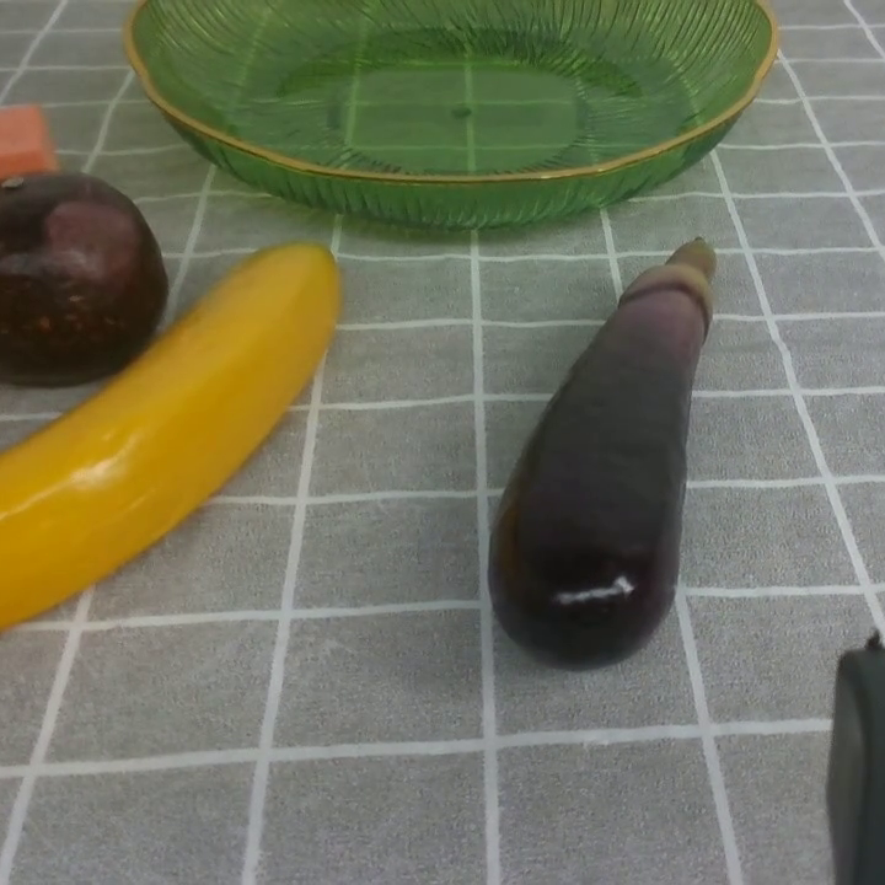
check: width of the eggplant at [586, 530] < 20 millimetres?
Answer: No
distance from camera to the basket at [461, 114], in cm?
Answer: Approximately 45.3 centimetres
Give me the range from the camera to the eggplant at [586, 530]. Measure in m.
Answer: Approximately 0.235 metres
